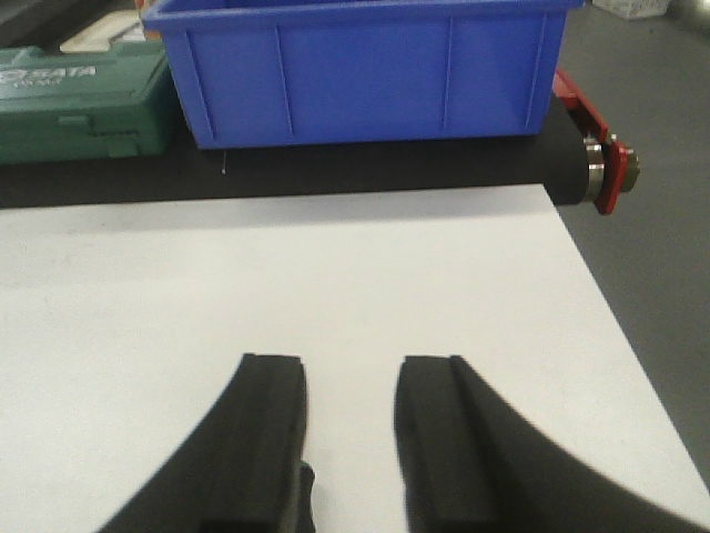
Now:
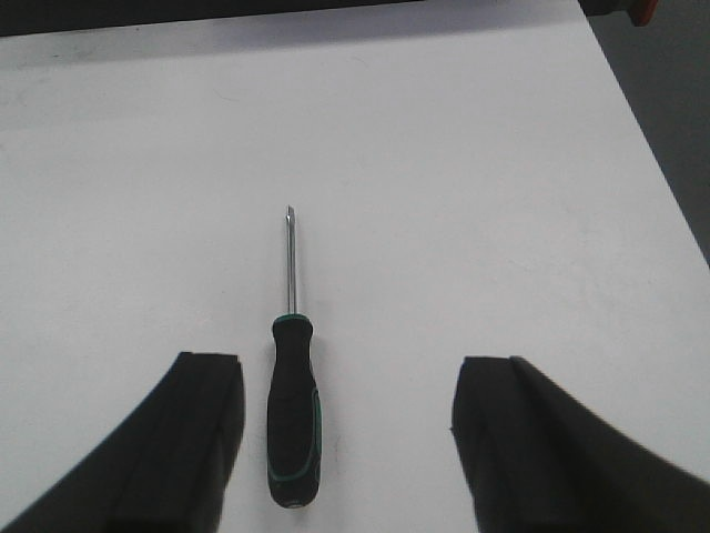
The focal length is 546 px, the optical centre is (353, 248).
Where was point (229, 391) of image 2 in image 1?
on the gripper
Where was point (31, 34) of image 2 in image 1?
[83, 205]
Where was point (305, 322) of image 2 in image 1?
[309, 473]
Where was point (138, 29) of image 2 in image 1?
[176, 204]
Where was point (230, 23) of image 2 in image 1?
[255, 202]
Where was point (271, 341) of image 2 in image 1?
hidden
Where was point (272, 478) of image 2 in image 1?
out of view
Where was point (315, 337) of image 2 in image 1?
[317, 488]
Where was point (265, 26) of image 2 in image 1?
[285, 205]
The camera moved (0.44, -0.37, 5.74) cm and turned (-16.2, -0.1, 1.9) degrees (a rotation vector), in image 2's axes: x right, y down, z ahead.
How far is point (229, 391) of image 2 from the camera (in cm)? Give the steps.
Match in image 1: it moves with the camera, so can't triangulate
Estimated depth ≈ 9.7 cm
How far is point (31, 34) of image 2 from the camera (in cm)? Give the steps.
Match in image 1: (83, 205)
Lens distortion: small
With the camera's turn undone = (83, 205) rotated by (16.2, 0.1, -1.9) degrees = (63, 52)
Shift in x = 63 - 31 = 32 px
Pixels from centre = 63 - 353 = -290 px
Depth = (focal length × move right - pixels from centre × move ahead) / shift = (546 × 0.44 - (-290) × 5.74) / 32 = (240.24 - (-1664.6)) / 32 = 1904.84 / 32 = 59.5 cm
